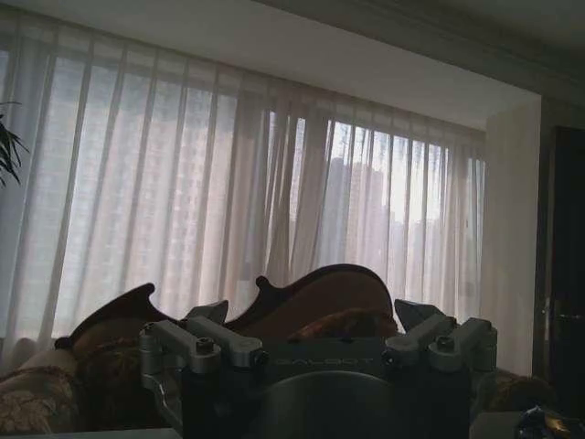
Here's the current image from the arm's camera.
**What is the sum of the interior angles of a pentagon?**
The interior angles of a pentagon add up to 540 degrees.

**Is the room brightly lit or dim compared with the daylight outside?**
Dim and backlit.

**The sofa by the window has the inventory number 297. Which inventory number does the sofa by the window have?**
Number 297.

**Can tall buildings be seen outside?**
Yes, faintly.

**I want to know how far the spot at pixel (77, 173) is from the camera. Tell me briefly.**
Approximately 2.19 m.

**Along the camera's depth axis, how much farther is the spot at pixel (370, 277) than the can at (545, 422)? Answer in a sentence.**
I'd say 1.56 m.

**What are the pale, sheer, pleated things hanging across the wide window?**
They are sheer curtains.

